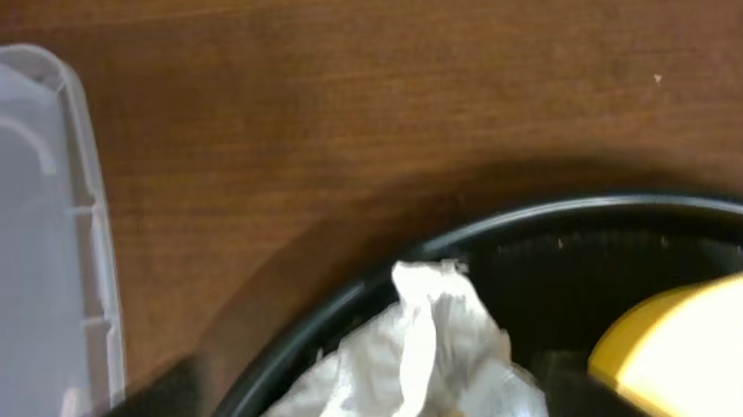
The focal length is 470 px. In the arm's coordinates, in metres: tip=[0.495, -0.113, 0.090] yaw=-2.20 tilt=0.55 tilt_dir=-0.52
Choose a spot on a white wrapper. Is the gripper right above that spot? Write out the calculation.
White wrapper: at (405, 374)
Going straight down, the gripper lands at: (386, 329)
Gap right in the image ~ 0.007 m
Gap up in the image ~ -0.015 m
Image right, in the arm's axes = (cos(yaw), sin(yaw)) = (cos(-2.20), sin(-2.20)) = (-0.589, -0.808)
Image up, in the arm's axes = (-sin(yaw), cos(yaw)) = (0.808, -0.589)
Move = gap right * image right + gap up * image up = 0.007 * (-0.589, -0.808) + (-0.015) * (0.808, -0.589) = (-0.016, 0.003) m
Goal = tip + move = (0.495, -0.113) + (-0.016, 0.003) = (0.479, -0.110) m
Distance to move = sqrt((-0.016)**2 + 0.003**2) = 0.016 m
Lined up (within 0.02 m)? 0.016 < 0.02, so yes
